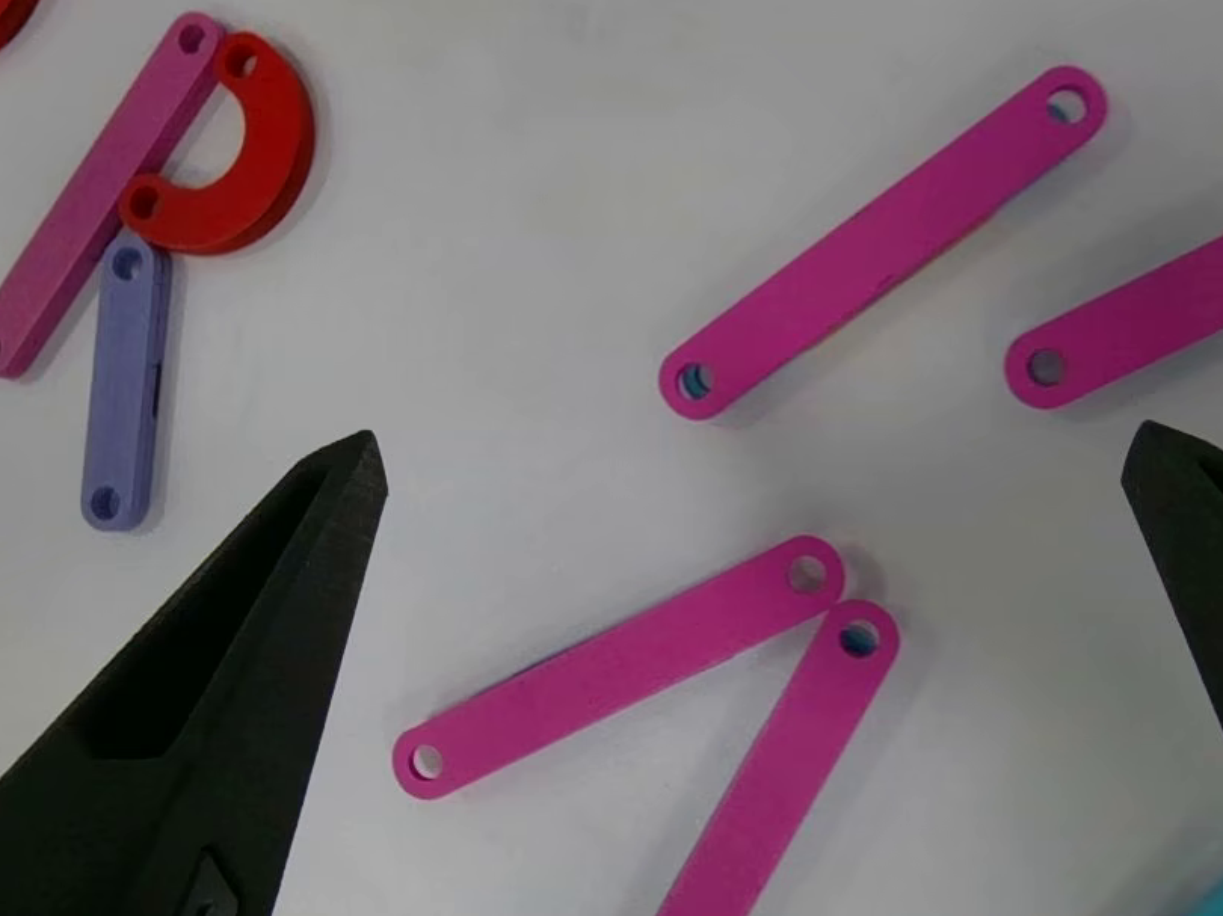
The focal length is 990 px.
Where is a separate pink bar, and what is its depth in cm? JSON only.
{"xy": [708, 903], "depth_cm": 24.5}
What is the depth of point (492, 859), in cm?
26.5
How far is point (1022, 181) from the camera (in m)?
0.24
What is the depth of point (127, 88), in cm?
29.8
